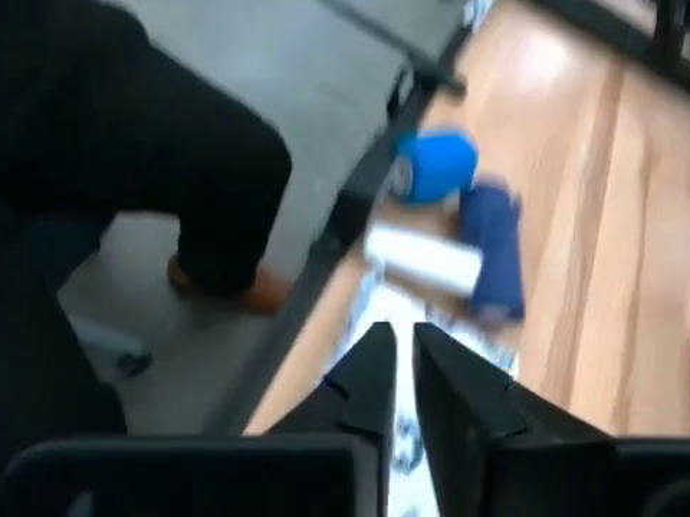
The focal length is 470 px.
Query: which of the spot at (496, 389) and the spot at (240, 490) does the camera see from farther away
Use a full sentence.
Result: When the spot at (496, 389) and the spot at (240, 490) are compared by camera distance, the farther is the spot at (496, 389).
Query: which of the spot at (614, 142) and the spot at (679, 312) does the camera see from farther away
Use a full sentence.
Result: When the spot at (614, 142) and the spot at (679, 312) are compared by camera distance, the farther is the spot at (614, 142).
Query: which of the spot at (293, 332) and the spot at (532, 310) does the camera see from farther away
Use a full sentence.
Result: When the spot at (293, 332) and the spot at (532, 310) are compared by camera distance, the farther is the spot at (532, 310).
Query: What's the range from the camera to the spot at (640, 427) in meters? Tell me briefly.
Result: The scene depth at the spot at (640, 427) is 0.323 metres.
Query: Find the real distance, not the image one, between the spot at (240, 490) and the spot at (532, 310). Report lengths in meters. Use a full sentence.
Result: The straight-line distance between the spot at (240, 490) and the spot at (532, 310) is 0.346 metres.
